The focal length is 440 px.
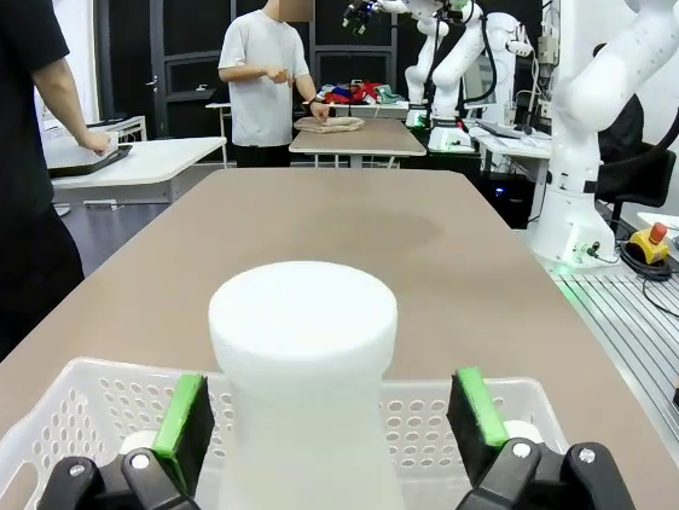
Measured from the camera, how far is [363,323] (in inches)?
4.04

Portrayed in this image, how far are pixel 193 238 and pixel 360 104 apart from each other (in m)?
3.79

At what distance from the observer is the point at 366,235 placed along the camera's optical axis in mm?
634

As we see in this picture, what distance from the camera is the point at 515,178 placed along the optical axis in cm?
277.6

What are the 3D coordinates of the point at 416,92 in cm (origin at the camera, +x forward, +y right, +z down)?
(268.8, 50.2, -105.9)

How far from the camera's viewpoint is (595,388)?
32.3cm

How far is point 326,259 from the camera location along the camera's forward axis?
21.90 inches

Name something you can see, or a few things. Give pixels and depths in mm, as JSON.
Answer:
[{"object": "plain tan table", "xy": [346, 224], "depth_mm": 676}, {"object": "frosted white flask", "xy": [303, 386], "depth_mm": 95}, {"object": "white plastic basket", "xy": [33, 446], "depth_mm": 178}]

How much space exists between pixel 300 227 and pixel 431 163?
1.48m

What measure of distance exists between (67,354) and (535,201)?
6.895 feet

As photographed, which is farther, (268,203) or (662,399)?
(268,203)

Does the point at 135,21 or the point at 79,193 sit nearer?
the point at 79,193

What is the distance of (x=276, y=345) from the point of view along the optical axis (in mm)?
94

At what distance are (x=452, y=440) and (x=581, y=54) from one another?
4860 mm

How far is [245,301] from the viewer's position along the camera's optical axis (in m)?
0.11

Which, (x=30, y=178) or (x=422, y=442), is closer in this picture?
(x=422, y=442)

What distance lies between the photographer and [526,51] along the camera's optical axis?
8.459 feet

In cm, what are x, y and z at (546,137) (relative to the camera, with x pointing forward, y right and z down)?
(235.1, 124.0, -70.6)
